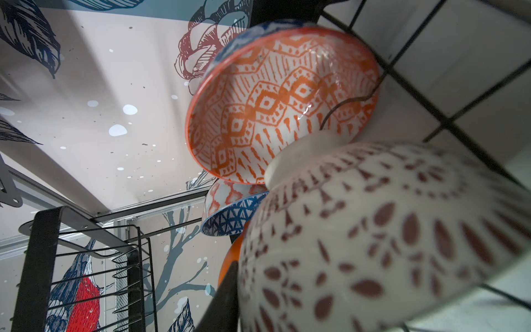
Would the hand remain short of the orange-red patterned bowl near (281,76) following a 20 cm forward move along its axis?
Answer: No
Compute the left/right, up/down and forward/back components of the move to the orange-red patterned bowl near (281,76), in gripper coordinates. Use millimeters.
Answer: right: 15, up: 79, forward: 91
